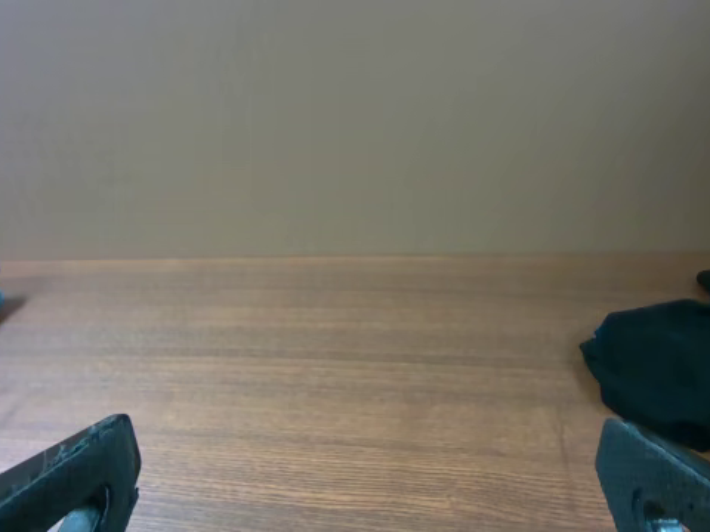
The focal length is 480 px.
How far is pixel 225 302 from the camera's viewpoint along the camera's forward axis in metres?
0.557

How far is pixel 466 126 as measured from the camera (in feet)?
1.783

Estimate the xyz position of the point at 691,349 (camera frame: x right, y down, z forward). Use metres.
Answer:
(0.264, 0.066, 0.361)

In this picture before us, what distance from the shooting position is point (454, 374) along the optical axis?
403 mm

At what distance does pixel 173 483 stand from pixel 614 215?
538mm

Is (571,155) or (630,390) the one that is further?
(571,155)

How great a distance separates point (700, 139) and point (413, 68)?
0.327 m

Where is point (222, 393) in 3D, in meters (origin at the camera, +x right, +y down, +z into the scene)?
(-0.111, 0.108, 0.409)

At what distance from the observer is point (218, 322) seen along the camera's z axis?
51.6 centimetres

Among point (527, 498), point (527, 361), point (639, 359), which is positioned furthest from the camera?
point (527, 361)

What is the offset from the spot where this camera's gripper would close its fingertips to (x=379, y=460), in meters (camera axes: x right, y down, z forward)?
(0.013, 0.099, 0.234)

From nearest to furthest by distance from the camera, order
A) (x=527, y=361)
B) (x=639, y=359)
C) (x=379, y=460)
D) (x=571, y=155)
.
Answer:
1. (x=379, y=460)
2. (x=639, y=359)
3. (x=527, y=361)
4. (x=571, y=155)

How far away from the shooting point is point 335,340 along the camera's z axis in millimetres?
466

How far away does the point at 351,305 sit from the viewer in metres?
0.527

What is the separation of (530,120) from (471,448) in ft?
1.217

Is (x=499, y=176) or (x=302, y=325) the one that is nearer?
(x=302, y=325)

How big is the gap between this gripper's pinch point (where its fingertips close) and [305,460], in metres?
0.263

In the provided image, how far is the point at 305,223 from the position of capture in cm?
63.7

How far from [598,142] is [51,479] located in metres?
0.583

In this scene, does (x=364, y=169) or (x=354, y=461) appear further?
(x=364, y=169)

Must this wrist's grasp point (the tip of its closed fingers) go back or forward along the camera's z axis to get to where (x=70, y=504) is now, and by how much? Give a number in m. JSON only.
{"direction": "back", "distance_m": 0.019}

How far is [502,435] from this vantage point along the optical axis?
13.31 inches

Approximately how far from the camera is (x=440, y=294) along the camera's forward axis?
1.739 feet

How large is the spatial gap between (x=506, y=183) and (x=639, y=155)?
0.491ft

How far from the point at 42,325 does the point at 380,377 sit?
1.292ft

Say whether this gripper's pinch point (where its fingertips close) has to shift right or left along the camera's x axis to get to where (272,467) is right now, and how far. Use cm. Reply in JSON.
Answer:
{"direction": "left", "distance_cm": 6.0}

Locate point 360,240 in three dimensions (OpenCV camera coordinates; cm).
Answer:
(0.8, -3.4, 63.5)
